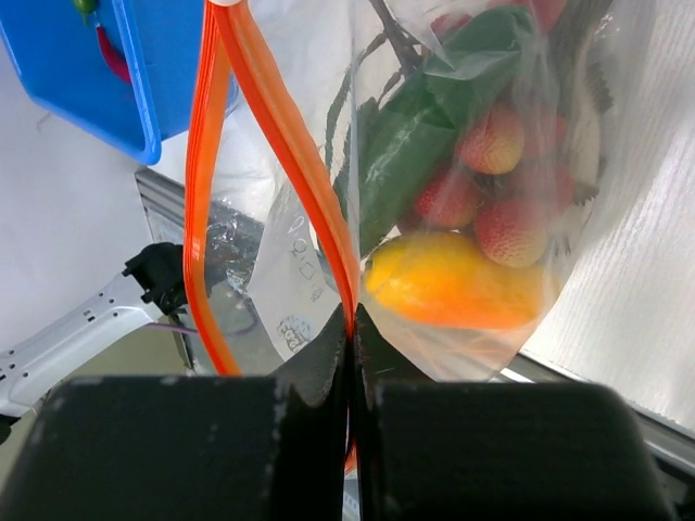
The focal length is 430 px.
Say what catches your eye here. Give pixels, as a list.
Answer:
- green pepper (400, 165)
- zipper (272, 141)
- mango (462, 284)

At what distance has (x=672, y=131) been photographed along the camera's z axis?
0.246 m

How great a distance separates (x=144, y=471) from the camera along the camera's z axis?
2.8 cm

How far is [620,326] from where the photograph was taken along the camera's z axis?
313mm

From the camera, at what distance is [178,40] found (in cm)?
40.1

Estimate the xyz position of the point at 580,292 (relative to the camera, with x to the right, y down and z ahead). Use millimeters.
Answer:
(177, 26, 323)

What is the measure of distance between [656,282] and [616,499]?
322 mm

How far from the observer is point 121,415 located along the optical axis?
1.19 inches

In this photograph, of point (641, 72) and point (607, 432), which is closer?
point (607, 432)

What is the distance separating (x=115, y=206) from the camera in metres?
0.788

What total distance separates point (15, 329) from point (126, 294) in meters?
0.373

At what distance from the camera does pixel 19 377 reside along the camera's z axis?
0.466m

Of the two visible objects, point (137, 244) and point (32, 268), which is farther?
point (137, 244)

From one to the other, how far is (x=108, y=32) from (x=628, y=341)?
78.4 centimetres

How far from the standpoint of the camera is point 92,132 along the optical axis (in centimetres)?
52.0

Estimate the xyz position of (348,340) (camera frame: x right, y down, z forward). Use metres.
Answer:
(-0.002, 0.021, 0.109)

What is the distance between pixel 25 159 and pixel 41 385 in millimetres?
384

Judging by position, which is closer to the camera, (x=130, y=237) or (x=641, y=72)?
(x=641, y=72)
